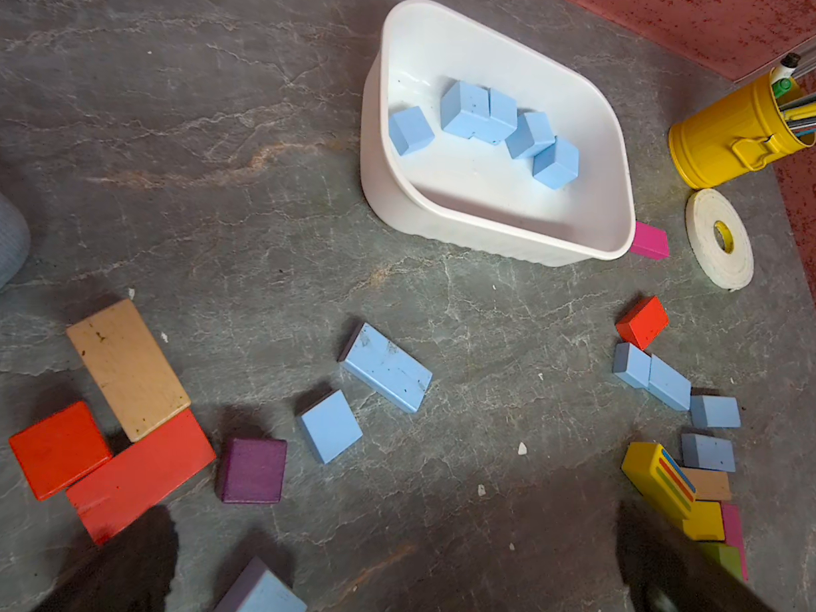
In a left-right mirrored copy of the photo, which side of the purple cube at [249, 482] is the blue brick at [373, 358] on, left or right?
left

Suppose the blue brick at [373, 358] and the purple cube at [249, 482] trade spots. Would the blue brick at [373, 358] then be the one farther left in the image?
yes

